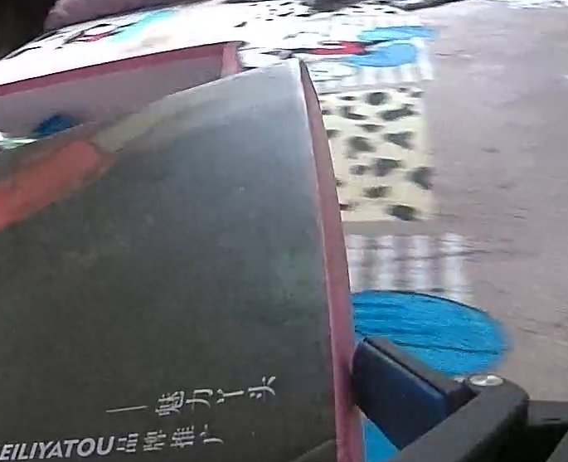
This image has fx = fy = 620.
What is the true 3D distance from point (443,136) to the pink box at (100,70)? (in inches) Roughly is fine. 13 inches
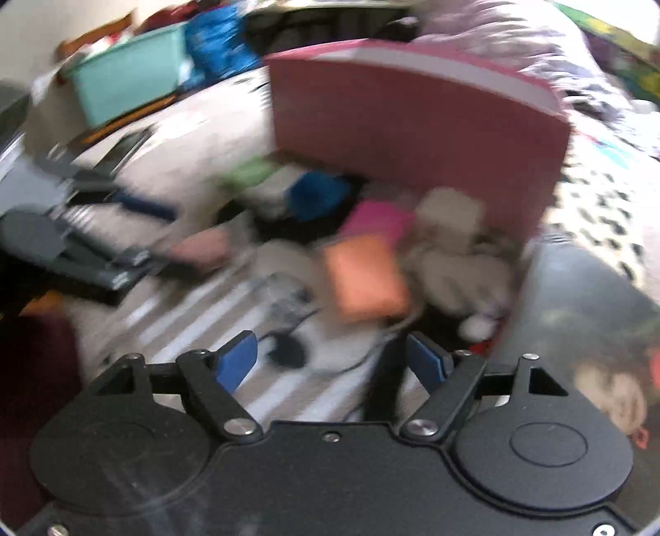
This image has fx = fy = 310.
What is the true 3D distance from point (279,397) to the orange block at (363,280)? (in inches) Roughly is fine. 3 inches
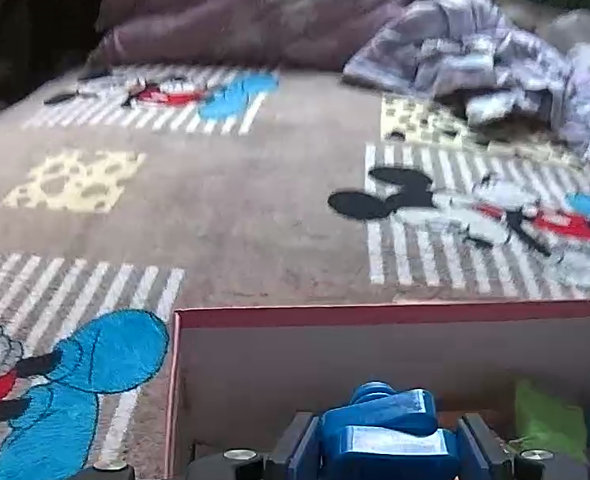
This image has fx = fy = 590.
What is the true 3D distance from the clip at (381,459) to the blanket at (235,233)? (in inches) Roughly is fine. 17 inches
